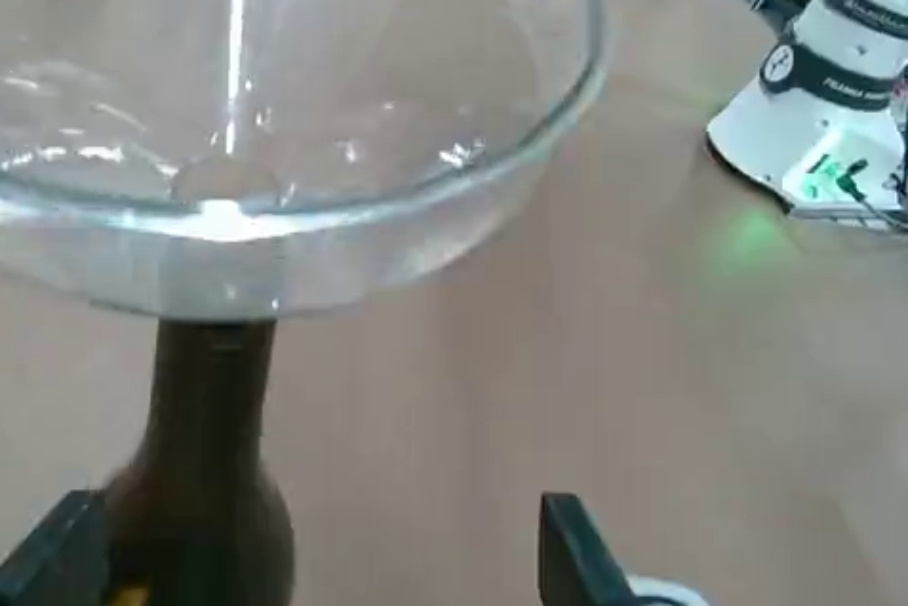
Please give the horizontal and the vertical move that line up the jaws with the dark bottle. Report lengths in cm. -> 4.5 centimeters left; 4.3 centimeters down
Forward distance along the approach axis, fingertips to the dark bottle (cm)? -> 7.1 centimeters
